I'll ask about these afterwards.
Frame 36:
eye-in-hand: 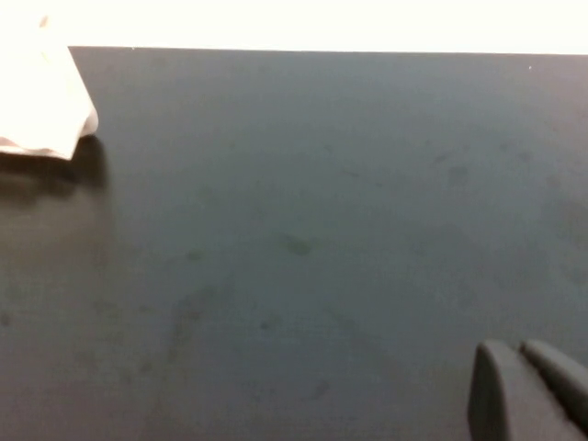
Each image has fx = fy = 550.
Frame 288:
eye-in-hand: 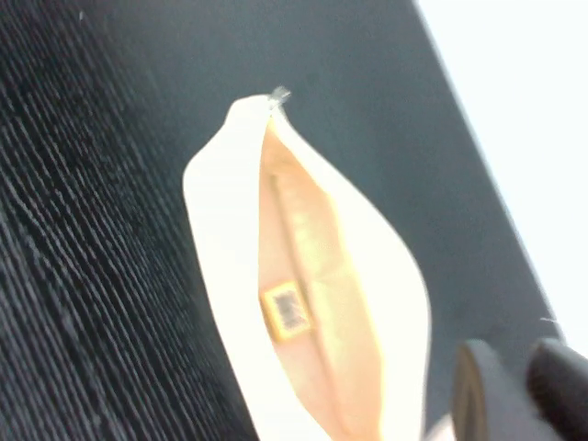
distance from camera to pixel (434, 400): 368 mm.
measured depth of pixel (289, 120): 343 mm.
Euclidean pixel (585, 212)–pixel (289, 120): 215 mm.
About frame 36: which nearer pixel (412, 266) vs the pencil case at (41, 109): Pixel (412, 266).
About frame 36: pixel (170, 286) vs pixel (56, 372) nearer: Pixel (56, 372).
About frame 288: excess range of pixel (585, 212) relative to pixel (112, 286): 78 mm.
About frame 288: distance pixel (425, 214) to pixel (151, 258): 182 mm.
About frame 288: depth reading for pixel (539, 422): 83 mm.
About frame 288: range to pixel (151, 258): 312 mm.
